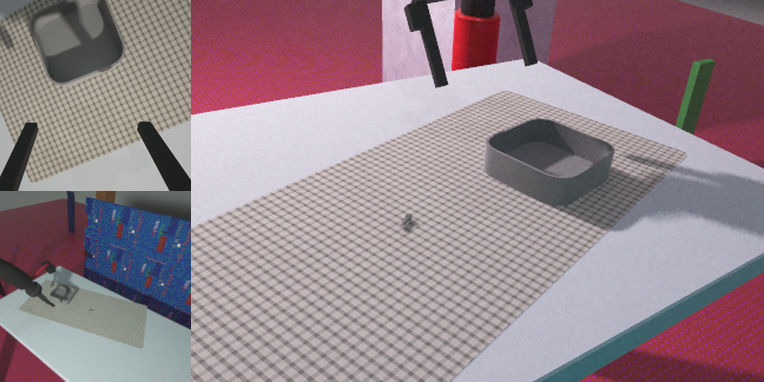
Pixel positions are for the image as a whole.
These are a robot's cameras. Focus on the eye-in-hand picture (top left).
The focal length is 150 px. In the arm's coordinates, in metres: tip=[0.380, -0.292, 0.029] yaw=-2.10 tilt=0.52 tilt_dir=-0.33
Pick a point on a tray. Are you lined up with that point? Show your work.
Tray: at (77, 40)
Spot straight below the gripper: (89, 117)
Offset right in the image ≈ -0.017 m
Offset up in the image ≈ 0.123 m
Image right, in the arm's axes = (cos(yaw), sin(yaw)) = (cos(-2.10), sin(-2.10)) = (-0.505, -0.863)
Image up, in the arm's axes = (-sin(yaw), cos(yaw)) = (0.863, -0.505)
Move = offset right × image right + offset up × image up = -0.017 × (-0.505, -0.863) + 0.123 × (0.863, -0.505) = (0.115, -0.047) m
Goal = tip + move = (0.380, -0.292) + (0.115, -0.047) = (0.495, -0.339) m
Distance to move = √(0.115² + (-0.047)²) = 0.124 m
Lined up (within 0.02 m)? 0.124 ≥ 0.02, so no
